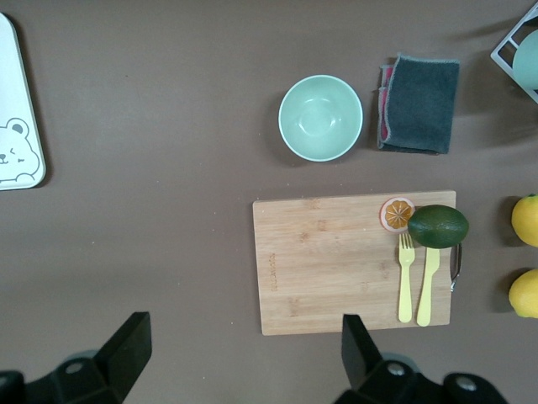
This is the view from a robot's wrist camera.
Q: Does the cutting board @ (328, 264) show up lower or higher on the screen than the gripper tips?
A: Higher
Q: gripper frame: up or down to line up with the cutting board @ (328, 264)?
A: Down
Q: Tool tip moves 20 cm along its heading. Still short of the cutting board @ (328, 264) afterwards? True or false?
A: True
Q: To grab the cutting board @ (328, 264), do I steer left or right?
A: right
